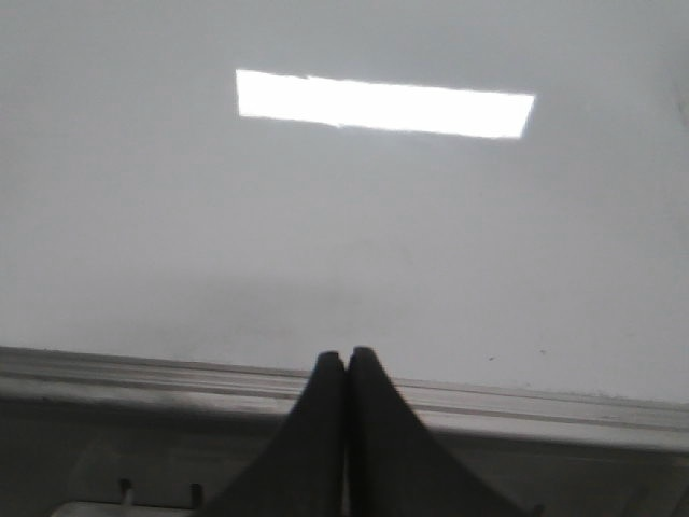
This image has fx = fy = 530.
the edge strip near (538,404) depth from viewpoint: 21.0cm
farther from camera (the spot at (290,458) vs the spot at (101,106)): the spot at (101,106)
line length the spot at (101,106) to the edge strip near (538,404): 22.3cm
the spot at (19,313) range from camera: 21.2cm
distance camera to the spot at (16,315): 21.2cm
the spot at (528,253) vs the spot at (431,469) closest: the spot at (431,469)
